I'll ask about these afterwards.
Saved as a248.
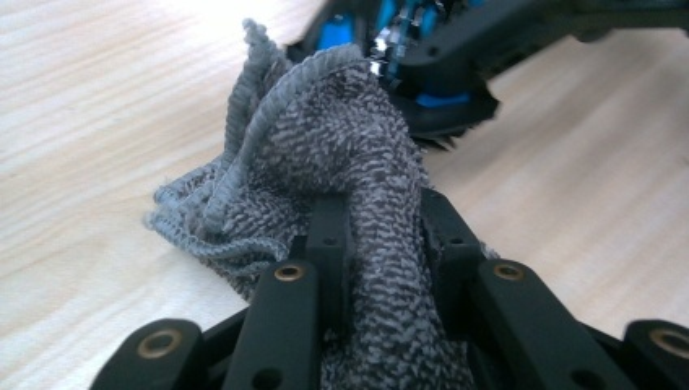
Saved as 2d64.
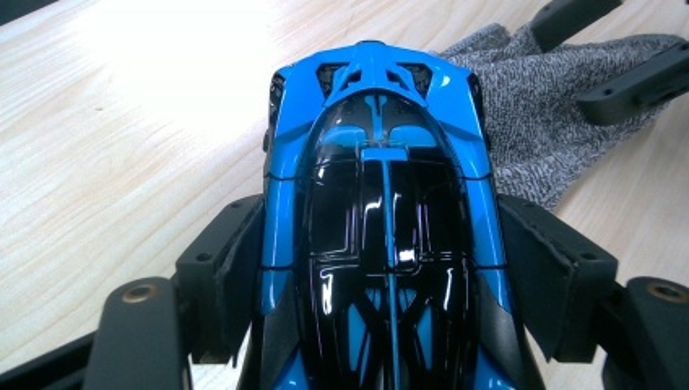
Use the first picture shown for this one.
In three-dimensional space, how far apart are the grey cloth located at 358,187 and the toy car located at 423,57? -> My estimate is 4.5 centimeters.
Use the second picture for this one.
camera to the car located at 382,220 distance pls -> Looks like 7.5 centimeters.
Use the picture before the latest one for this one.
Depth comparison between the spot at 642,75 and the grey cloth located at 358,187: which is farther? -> The spot at 642,75 is deeper.
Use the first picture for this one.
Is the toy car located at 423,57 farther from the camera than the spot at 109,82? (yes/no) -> No
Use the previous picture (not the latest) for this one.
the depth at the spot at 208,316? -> 11.0 centimeters from the camera.
